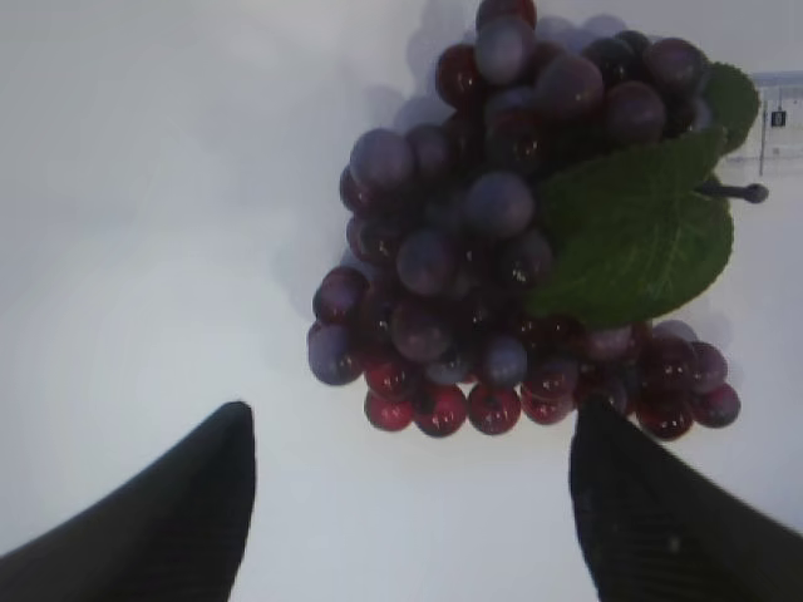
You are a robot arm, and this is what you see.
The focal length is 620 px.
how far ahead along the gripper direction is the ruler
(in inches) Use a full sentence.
In the pointing direction, the distance still to close between the jaws and the ruler is 5.0 inches.
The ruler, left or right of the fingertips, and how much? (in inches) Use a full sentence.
Relative to the jaws, the side-to-side position of the ruler is 5.1 inches to the right.
